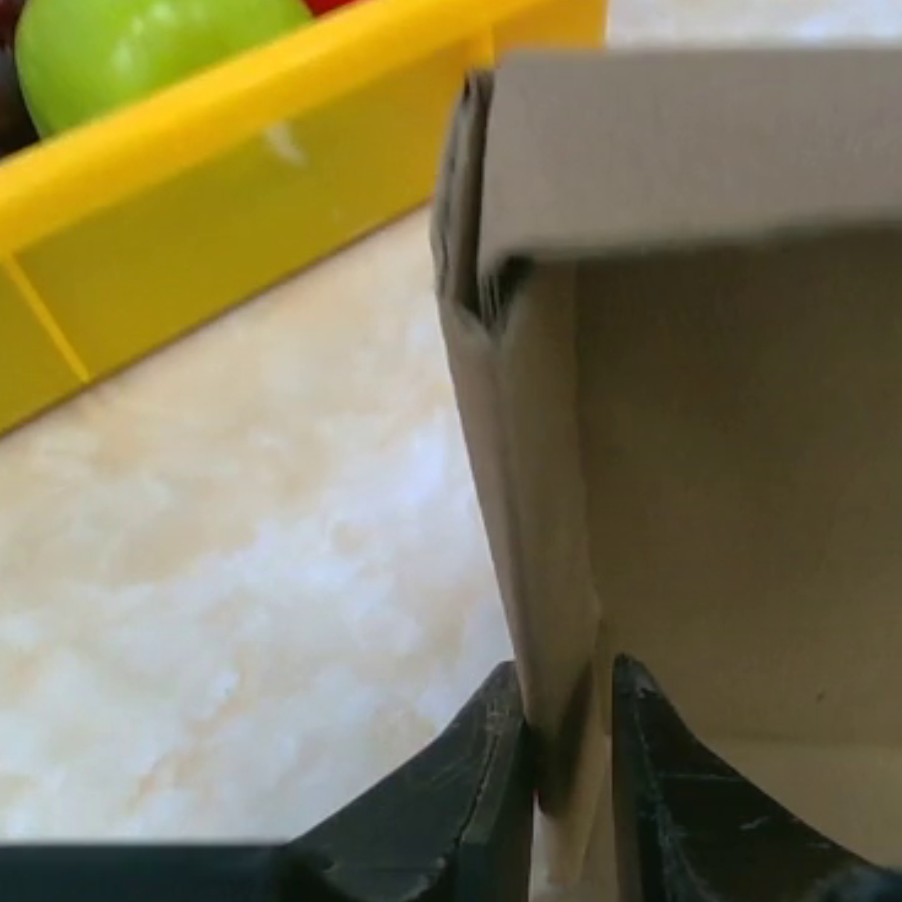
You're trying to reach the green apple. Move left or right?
I'd say left.

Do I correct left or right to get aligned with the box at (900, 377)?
Confirmed: right.

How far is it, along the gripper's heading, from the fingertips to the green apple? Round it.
6 in.

